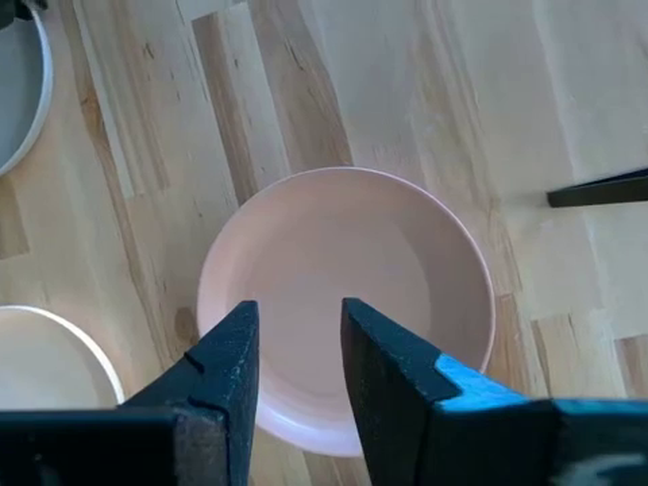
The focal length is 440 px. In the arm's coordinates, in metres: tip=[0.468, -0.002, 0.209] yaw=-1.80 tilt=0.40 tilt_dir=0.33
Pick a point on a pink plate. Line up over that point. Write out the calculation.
Pink plate: at (342, 235)
Going straight down, the gripper lands at: (340, 262)
Gap right in the picture ≈ 0.002 m
Gap up in the picture ≈ 0.019 m
Picture right, in the arm's axes = (cos(yaw), sin(yaw)) = (cos(-1.80), sin(-1.80)) = (-0.227, -0.974)
Picture up, in the arm's axes = (-sin(yaw), cos(yaw)) = (0.974, -0.227)
Move = gap right × picture right + gap up × picture up = 0.002 × (-0.227, -0.974) + 0.019 × (0.974, -0.227) = (0.018, -0.006) m
New position = tip + move = (0.468, -0.002) + (0.018, -0.006) = (0.486, -0.008) m
Length of the move = √(0.018² + (-0.006)²) = 0.019 m
Lined up before moving (within 0.02 m)? 0.019 < 0.02, so yes
